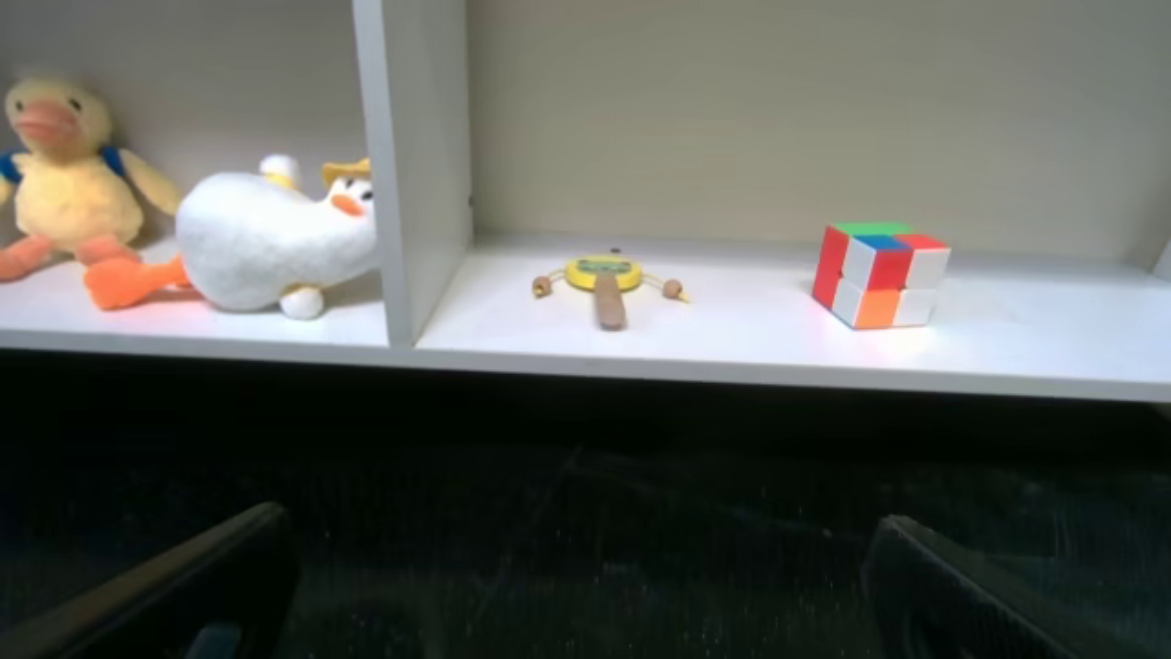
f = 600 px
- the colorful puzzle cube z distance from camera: 33.8 cm
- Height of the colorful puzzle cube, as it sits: 5.3 cm
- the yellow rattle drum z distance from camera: 38.1 cm
